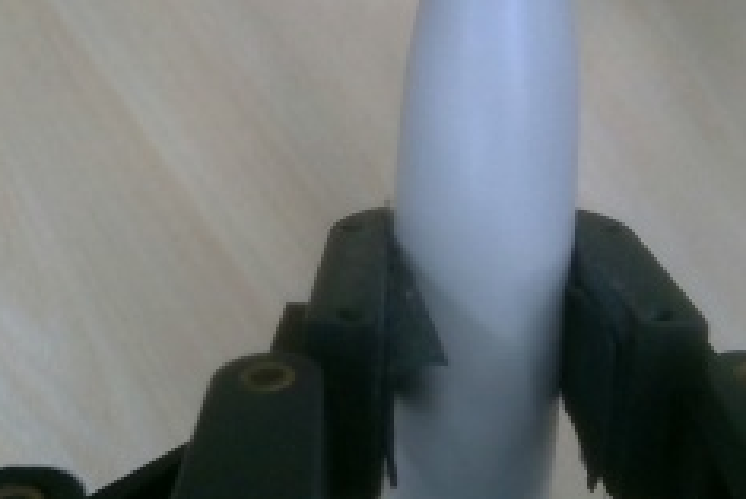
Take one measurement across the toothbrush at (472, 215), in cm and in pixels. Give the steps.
True span ≈ 2.3 cm
Endpoints: (394, 212), (571, 220)
Span in the image = √((571 - 394)² + (220 - 212)²) = 177 px
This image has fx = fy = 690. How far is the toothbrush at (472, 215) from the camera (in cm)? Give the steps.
Distance = focal length · true span / span in the image = 690 · 2.3 / 177 = 9.0 cm
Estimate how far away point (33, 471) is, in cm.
6.0
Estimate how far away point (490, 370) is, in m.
0.087
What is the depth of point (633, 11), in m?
0.181
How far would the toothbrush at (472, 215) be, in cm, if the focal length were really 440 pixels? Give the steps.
Distance = focal length · true span / span in the image = 440 · 2.3 / 177 = 5.7 cm
